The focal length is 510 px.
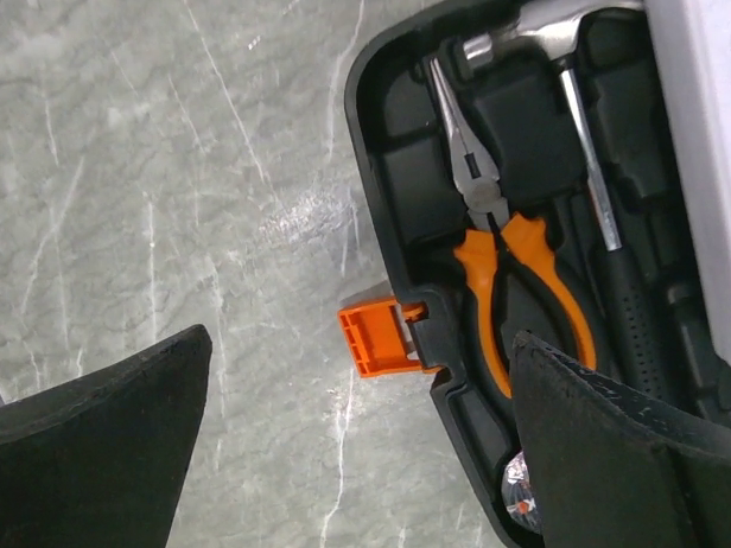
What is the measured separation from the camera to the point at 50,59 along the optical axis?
25.0cm

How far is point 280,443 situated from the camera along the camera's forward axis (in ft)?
0.915

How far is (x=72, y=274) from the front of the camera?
27.3 cm

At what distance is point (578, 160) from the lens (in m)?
0.205

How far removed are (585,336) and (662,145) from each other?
0.272 ft

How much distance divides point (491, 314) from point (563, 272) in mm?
35

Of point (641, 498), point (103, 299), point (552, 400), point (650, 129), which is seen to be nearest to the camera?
point (641, 498)

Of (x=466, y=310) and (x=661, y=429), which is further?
(x=466, y=310)

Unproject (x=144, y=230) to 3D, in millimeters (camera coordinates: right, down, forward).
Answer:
(-112, -22, 262)

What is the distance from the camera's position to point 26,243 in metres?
0.272

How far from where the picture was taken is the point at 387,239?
216mm

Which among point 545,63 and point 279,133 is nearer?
point 545,63

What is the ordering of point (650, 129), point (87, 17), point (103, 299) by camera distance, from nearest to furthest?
1. point (650, 129)
2. point (87, 17)
3. point (103, 299)

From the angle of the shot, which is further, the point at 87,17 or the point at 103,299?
the point at 103,299

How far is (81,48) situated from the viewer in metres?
0.247

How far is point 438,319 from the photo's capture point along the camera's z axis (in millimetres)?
218

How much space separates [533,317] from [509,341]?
0.050 ft

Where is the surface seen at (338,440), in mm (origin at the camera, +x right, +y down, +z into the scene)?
(-14, 89, 274)

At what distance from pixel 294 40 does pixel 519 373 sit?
180 mm

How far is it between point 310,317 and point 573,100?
155 millimetres

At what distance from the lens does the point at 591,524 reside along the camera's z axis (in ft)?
0.292

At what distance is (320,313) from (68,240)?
0.137 meters

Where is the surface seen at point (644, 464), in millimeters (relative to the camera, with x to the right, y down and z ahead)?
(40, 27, 71)
